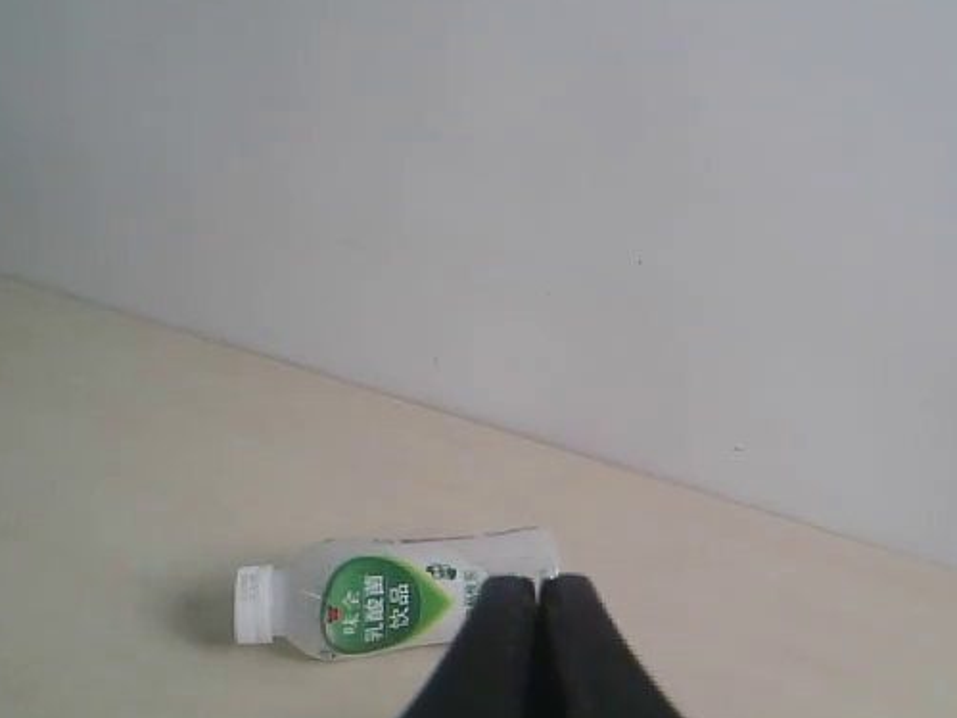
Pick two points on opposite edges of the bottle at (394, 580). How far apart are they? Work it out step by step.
Actual size ~ 5.5 cm
Edges: (392, 540), (399, 645)
Apparent size = sqrt((399 - 392)**2 + (645 - 540)**2) = 105 px
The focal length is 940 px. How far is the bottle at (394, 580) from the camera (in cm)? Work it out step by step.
Distance = focal length * actual size / apparent size = 940 * 5.5 / 105 = 49.2 cm
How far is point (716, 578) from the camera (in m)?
0.625
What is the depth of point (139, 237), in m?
0.808
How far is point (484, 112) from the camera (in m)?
0.648
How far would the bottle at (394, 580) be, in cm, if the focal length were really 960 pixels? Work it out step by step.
Distance = focal length * actual size / apparent size = 960 * 5.5 / 105 = 50.3 cm
